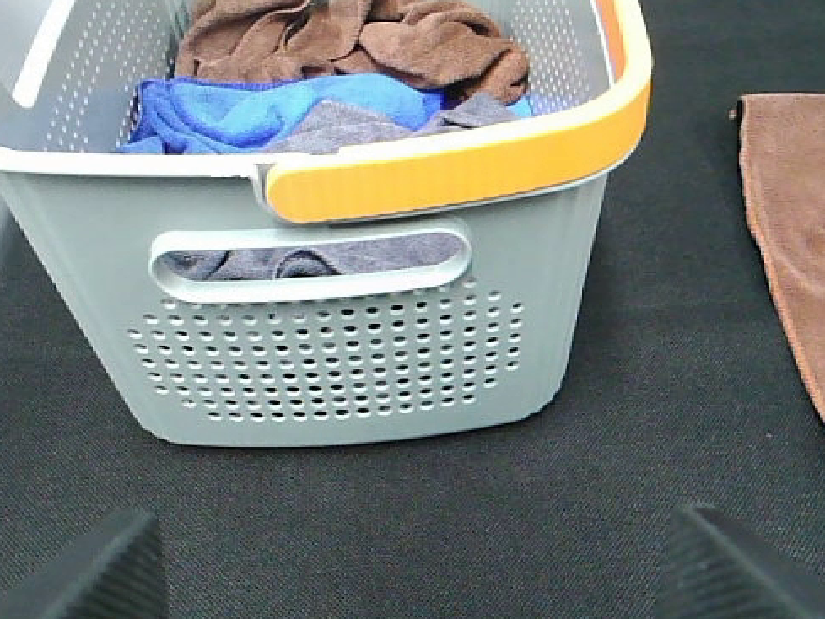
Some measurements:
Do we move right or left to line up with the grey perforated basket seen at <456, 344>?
right
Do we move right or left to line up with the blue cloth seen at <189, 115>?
left
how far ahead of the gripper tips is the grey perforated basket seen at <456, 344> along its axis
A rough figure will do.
24 cm
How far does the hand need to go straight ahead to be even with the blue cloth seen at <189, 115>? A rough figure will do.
41 cm
